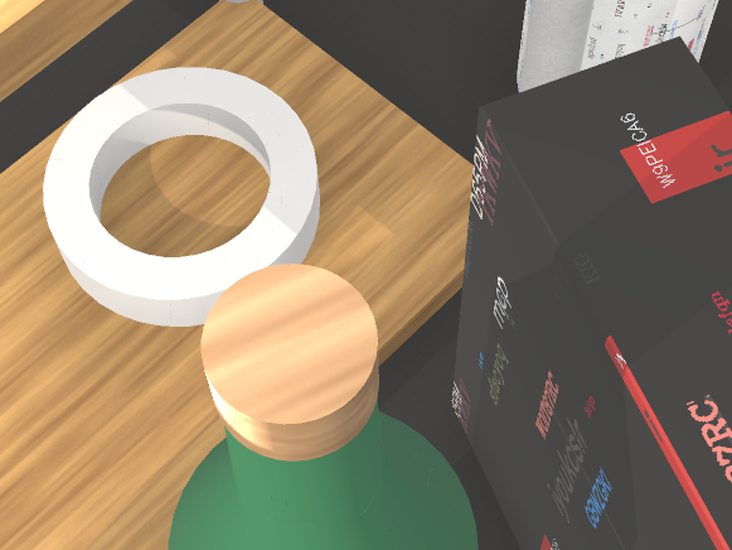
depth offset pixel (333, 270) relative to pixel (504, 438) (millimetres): 82
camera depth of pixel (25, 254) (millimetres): 563
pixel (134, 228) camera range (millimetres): 568
